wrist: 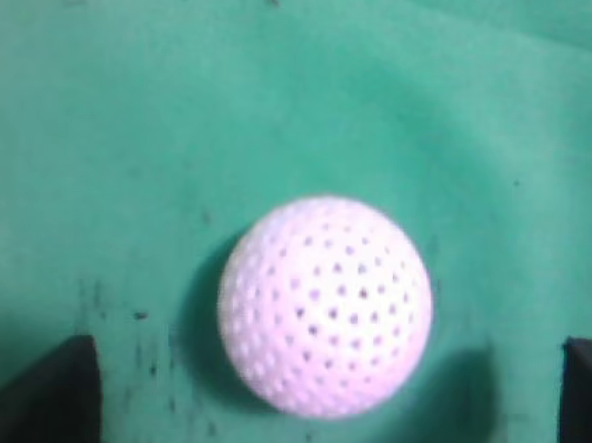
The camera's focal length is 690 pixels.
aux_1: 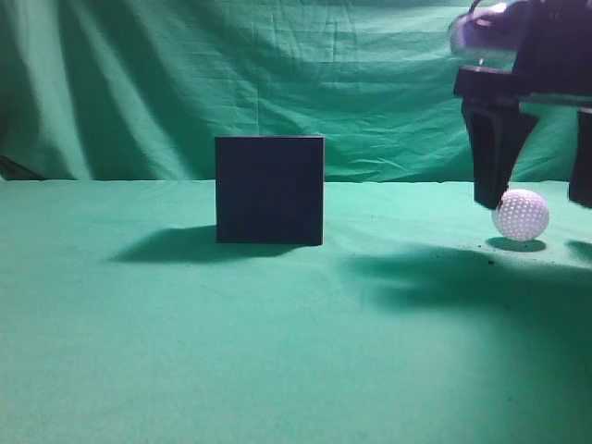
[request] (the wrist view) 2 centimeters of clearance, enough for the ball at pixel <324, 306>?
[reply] no
